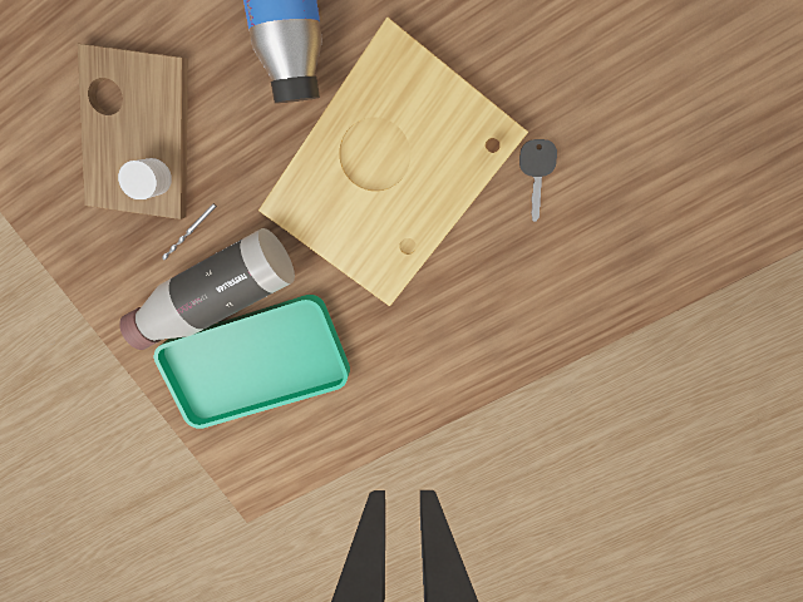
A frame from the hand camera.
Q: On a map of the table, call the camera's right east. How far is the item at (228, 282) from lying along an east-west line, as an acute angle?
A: 28°.
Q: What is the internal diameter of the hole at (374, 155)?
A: 5.0 cm.
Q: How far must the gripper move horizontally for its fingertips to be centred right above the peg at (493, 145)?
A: 6.2 cm.
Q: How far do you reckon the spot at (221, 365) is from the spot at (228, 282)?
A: 9.6 cm.
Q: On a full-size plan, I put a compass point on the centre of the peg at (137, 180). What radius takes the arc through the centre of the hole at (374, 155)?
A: 16.1 cm.
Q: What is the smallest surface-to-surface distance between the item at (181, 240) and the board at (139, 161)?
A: 0.7 cm.
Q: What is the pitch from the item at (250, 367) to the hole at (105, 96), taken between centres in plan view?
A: 21.8 cm.
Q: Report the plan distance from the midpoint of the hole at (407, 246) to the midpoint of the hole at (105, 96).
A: 23.4 cm.
